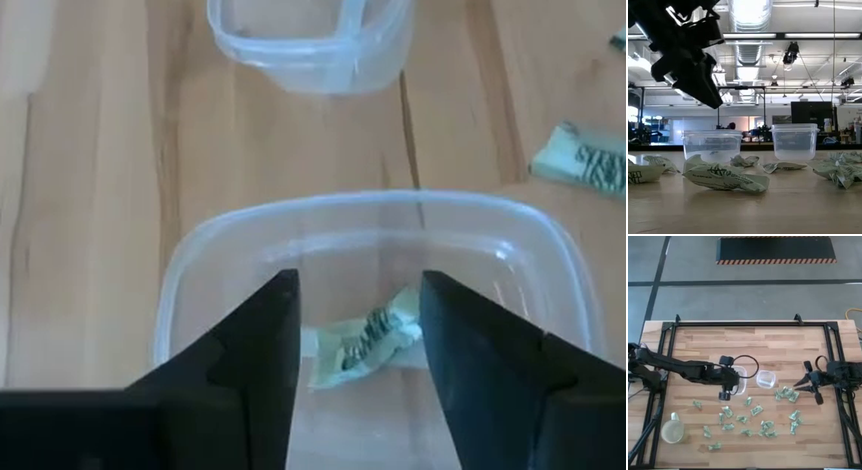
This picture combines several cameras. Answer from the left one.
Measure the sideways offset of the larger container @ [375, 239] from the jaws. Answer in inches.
0.6 in right, roughly.
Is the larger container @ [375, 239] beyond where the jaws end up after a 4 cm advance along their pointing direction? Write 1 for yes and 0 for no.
1
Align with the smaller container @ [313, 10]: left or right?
Left, that's it.
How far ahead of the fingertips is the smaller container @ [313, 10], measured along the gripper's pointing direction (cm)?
Approximately 16.9 cm.
